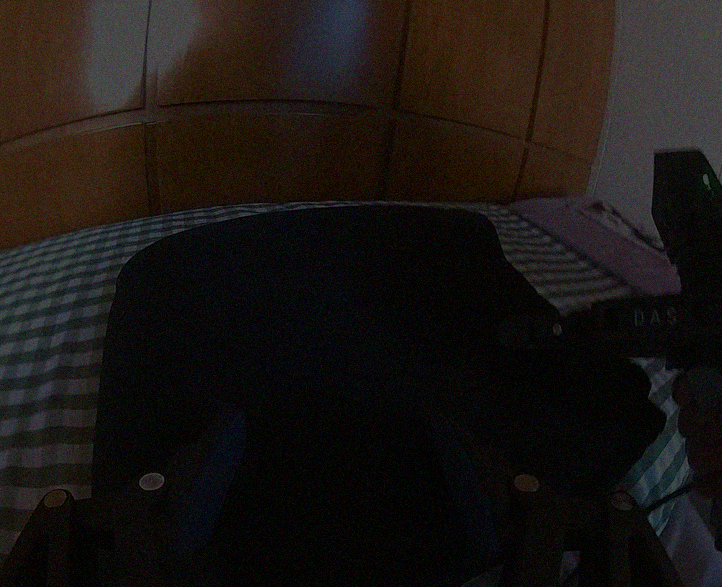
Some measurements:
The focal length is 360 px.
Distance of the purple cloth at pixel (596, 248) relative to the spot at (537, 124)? Best guess: 15.9 inches.
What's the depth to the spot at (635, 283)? Maybe 17.4 inches.
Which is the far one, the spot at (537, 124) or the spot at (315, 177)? That's the spot at (537, 124).
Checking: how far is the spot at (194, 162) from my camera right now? Looks like 17.6 inches.
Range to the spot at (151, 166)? Depth: 16.5 inches.
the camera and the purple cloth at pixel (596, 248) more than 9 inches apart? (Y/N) Y
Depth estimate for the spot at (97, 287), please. 10.6 inches, roughly.
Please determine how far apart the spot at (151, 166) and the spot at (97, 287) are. About 9.3 inches, straight-line.
